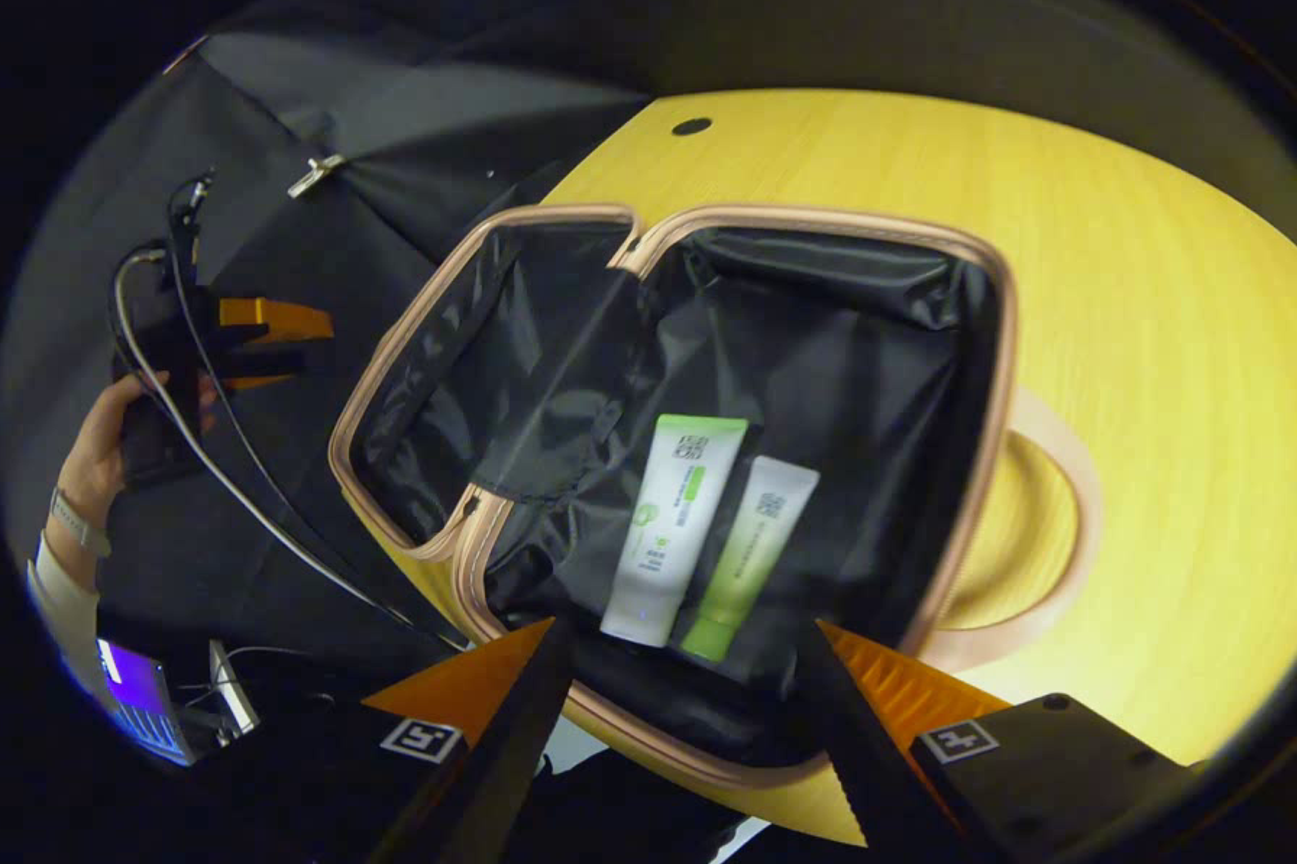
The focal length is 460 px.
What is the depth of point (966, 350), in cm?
21.1
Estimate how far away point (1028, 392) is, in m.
0.168
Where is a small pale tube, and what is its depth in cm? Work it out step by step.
Position in the image: (694, 440)
Endpoints: (634, 511), (703, 537)
Apparent size = sqrt((703 - 634)^2 + (537 - 511)^2) = 74 px
True size ≈ 4.0 cm
Distance from the camera = focal length * true size / apparent size = 460 * 4.0 / 74 = 24.9 cm
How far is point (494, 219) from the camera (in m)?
0.396
